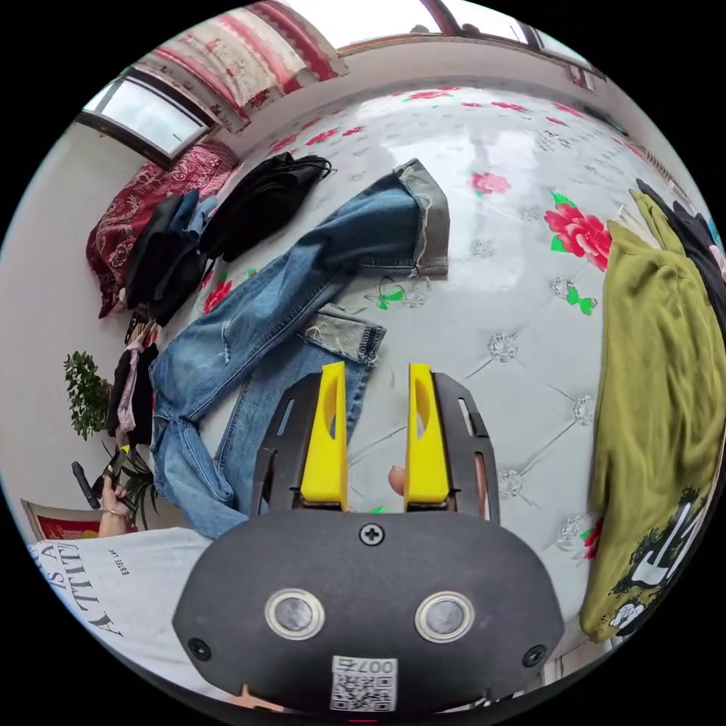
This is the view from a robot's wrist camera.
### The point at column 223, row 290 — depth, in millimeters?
433 millimeters

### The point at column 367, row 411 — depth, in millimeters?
232 millimeters

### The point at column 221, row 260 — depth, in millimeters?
485 millimeters

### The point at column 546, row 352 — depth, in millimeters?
171 millimeters

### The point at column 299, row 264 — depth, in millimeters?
252 millimeters

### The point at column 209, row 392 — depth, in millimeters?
339 millimeters

